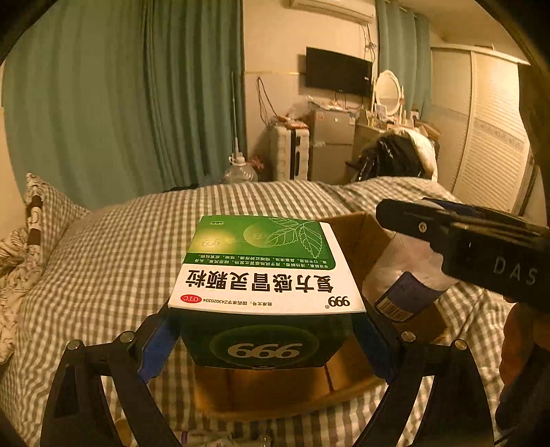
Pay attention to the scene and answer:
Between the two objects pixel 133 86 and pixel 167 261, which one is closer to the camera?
pixel 167 261

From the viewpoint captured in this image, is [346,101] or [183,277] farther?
[346,101]

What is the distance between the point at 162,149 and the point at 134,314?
1.904m

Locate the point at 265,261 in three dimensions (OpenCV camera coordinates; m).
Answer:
(-0.001, 0.012, 0.099)

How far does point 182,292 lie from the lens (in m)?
0.081

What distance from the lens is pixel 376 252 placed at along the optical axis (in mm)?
243

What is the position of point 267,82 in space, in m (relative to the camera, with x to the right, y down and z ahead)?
(0.000, -1.370, 1.534)

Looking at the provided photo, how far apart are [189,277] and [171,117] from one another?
2049 mm

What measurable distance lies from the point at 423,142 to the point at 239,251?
1.347 meters

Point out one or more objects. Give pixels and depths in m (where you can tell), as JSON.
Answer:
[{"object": "container", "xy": [406, 275]}, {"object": "open cardboard box", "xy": [354, 237], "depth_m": 0.268}, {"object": "checked bed cover", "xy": [113, 254], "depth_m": 0.340}]

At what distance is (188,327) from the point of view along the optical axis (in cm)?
8.3

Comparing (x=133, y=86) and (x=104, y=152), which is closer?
(x=104, y=152)

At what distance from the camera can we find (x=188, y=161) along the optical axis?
1890 millimetres

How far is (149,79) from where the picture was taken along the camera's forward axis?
1.269m

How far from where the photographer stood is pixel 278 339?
0.090 m

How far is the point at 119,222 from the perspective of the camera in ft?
1.383

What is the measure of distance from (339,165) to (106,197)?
175.6 centimetres

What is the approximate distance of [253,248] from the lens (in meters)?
0.105
